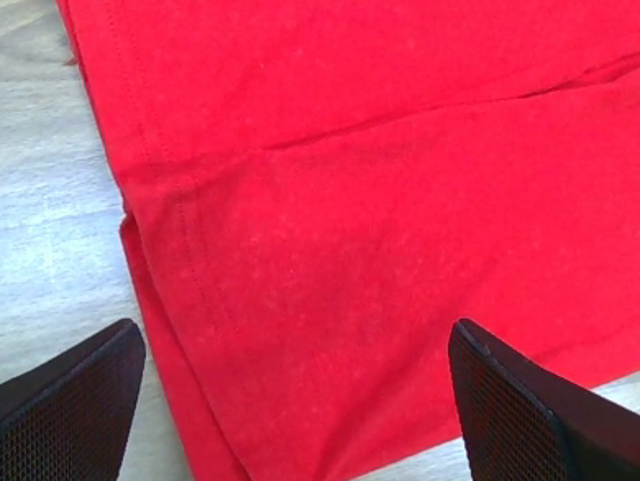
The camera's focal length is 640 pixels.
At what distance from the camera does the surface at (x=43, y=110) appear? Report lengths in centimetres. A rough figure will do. 24 cm from the camera.
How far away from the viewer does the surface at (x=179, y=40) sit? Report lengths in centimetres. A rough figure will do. Somewhere near 24 cm.
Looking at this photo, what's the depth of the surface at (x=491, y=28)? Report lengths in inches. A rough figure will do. Somewhere near 10 in.
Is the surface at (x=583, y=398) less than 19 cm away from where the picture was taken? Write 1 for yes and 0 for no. 1
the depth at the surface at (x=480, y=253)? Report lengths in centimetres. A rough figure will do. Roughly 26 cm from the viewpoint.
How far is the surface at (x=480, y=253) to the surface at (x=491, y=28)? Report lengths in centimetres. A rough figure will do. 9 cm or so.
